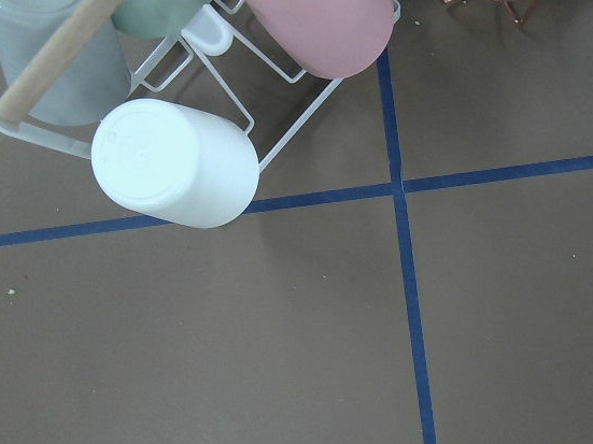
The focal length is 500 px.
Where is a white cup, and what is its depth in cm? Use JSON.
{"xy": [172, 161], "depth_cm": 24.8}
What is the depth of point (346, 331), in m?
0.402
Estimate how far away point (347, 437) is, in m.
0.402
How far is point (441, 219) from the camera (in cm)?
39.3
